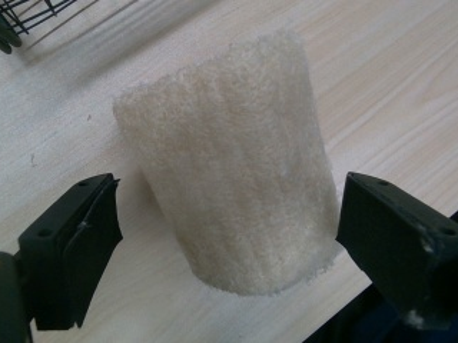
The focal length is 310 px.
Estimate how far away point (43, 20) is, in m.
0.121
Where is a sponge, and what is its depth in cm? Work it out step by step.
Position in the image: (232, 177)
Edge pixels: (200, 65), (294, 283)
Size in pixels = √((294 - 200)² + (283 - 65)²) = 237 px
Physical size ≈ 7.2 cm
Depth = focal length · physical size / size in pixels = 310 · 7.2 / 237 = 9.4 cm
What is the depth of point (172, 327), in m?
0.156
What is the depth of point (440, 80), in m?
0.172
